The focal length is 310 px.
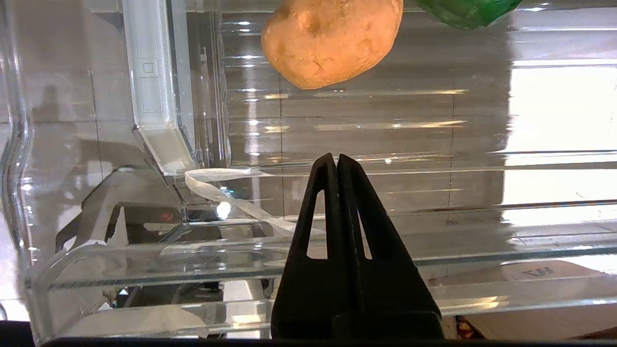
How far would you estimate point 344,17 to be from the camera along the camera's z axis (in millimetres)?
174

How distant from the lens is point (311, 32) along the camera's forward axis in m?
0.177

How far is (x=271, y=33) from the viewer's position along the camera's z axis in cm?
18.0

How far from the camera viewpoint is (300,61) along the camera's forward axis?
0.597 feet

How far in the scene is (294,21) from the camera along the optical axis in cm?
17.6

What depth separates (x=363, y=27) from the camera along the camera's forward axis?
0.580 ft

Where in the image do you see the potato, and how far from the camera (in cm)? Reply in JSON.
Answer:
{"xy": [332, 41], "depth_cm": 17.8}

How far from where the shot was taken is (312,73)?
0.617 ft

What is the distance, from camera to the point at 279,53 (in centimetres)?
18.3

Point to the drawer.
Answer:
(145, 270)
